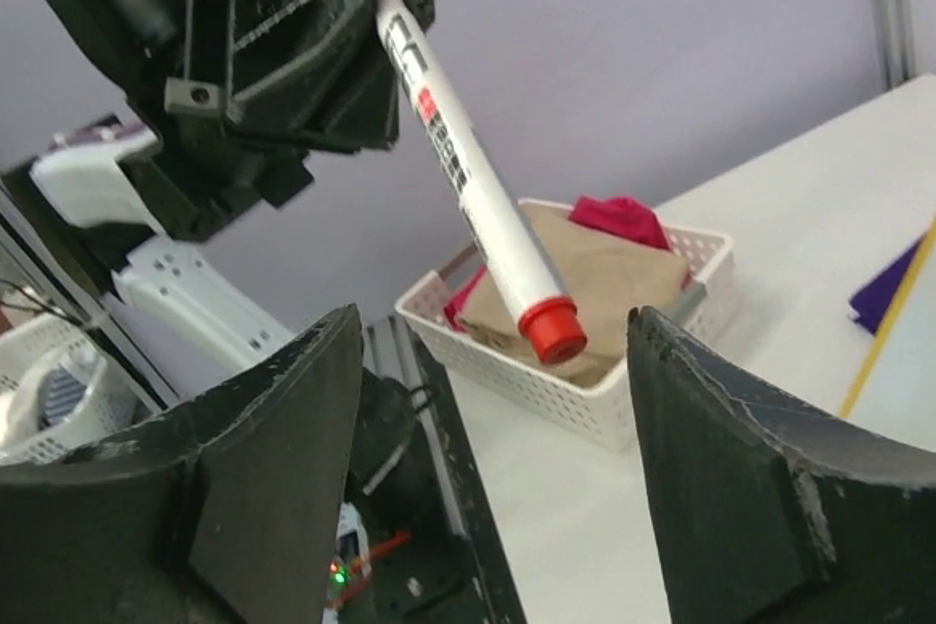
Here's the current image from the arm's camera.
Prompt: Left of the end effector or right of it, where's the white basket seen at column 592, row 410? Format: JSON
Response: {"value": "right"}

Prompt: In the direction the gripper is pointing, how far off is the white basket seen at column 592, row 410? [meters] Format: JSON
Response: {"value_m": 0.162}

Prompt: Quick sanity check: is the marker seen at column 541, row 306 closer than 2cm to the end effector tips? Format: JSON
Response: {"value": false}

